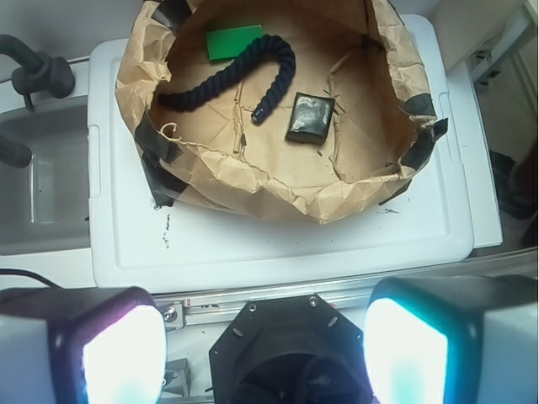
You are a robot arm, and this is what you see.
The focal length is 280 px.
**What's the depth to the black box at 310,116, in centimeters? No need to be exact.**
Approx. 29 centimeters.

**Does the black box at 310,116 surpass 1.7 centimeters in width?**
Yes.

